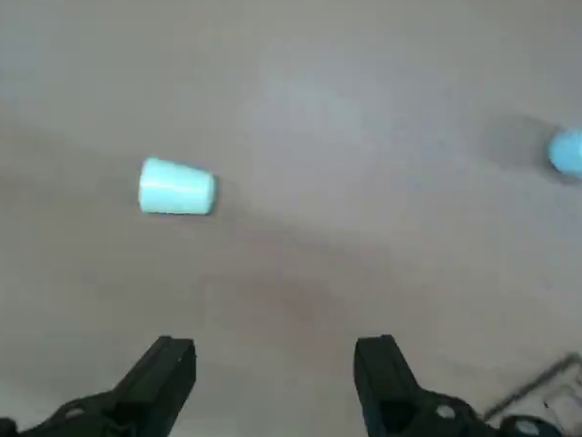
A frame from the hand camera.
Q1. How far does the green IKEA cup at (176, 186) lie from the point of view of this shot?
A. 281 mm B. 487 mm C. 162 mm
A1. B.

Q2. Give me the depth of the spot at pixel (436, 304).
A. 1875 mm B. 1017 mm C. 552 mm D. 300 mm
A2. C.

Q3. Depth of the spot at pixel (29, 374) from the viewer?
A. 1123 mm B. 599 mm
A3. B.

Q4. Can you tell how far the spot at pixel (229, 287) is from the camera?
A. 562 mm B. 338 mm
A4. A.

Q5. Where along the depth axis is the spot at pixel (440, 292), counting from the camera?
A. 126 mm B. 549 mm C. 263 mm
A5. B.

Q6. dist the spot at pixel (440, 292) to the green IKEA cup at (176, 186)?
A. 403 mm B. 216 mm C. 116 mm D. 62 mm
A6. A.

Q7. What is the true 3D distance from the spot at pixel (554, 238) to the spot at pixel (229, 287)?
A. 872 mm B. 483 mm C. 1577 mm
A7. B.

Q8. Tell me the distance between the spot at pixel (164, 234) and the spot at pixel (29, 374).
A. 665 mm B. 326 mm
A8. B.

